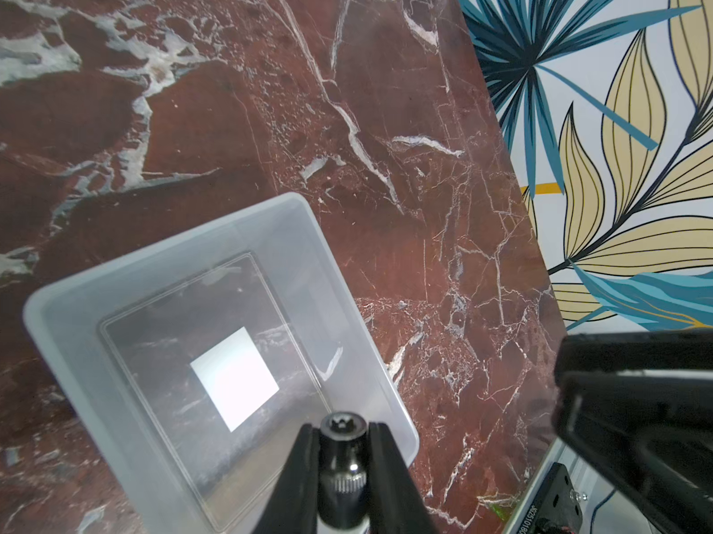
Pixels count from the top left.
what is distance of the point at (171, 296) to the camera The estimated depth of the point at (171, 296) from the camera is 6.5 inches.
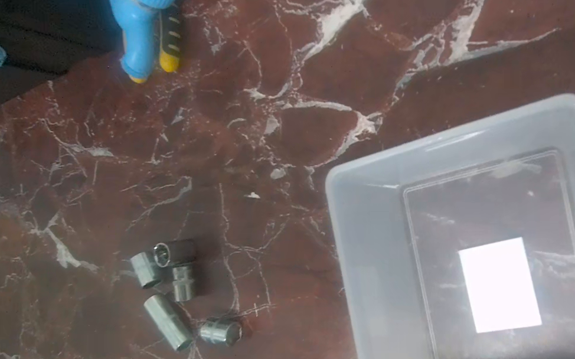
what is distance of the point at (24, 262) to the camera The estimated depth of the point at (24, 262) from the camera is 19.6 inches.
